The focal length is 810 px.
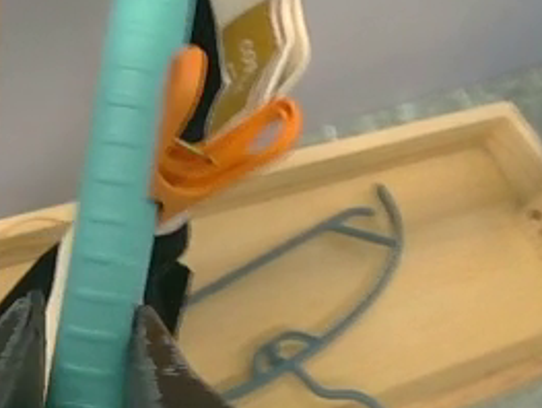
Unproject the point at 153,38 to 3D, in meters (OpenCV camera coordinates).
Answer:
(-0.021, -0.030, 0.144)

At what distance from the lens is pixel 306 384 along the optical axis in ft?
2.04

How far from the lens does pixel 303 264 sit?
0.69 meters

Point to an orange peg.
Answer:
[221,145]

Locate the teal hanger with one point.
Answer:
(132, 77)

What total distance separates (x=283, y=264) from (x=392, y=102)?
9.18 inches

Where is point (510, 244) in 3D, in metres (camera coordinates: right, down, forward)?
(0.209, 0.037, 0.770)

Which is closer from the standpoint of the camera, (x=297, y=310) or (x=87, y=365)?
(x=87, y=365)

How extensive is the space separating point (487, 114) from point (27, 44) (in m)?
0.46

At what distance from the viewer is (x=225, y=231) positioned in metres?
0.68

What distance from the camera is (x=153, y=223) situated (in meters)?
0.14

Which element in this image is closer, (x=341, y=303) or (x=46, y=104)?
(x=46, y=104)

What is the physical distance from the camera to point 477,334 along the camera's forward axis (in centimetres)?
70.5

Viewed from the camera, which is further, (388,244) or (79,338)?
(388,244)

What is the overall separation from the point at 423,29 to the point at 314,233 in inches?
7.95

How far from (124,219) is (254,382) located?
0.49 m

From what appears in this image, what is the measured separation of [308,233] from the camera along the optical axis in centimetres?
70.5

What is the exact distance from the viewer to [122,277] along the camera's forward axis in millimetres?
129

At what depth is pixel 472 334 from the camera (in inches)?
27.70
